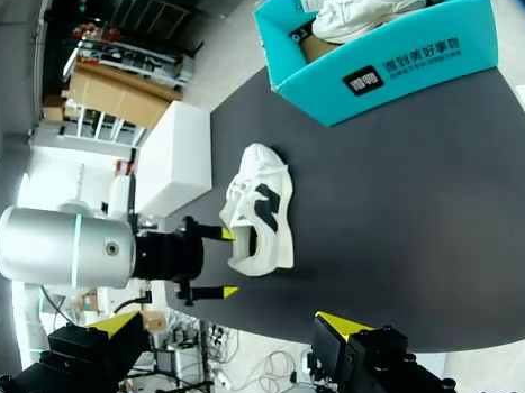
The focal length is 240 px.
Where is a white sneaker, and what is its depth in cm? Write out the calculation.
Position in the image: (254, 211)
Endpoints: (221, 210), (287, 209)
Apparent size = √((287 - 221)² + (210 - 209)²) = 66 px
True size ≈ 13.2 cm
Distance from the camera = focal length × true size / apparent size = 240 × 13.2 / 66 = 48.0 cm
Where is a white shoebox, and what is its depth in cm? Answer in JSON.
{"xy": [174, 157], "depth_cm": 65.2}
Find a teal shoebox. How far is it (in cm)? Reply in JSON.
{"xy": [338, 88], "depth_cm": 28.9}
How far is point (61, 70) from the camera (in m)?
3.122
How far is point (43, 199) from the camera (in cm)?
363.2
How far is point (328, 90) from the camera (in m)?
0.298
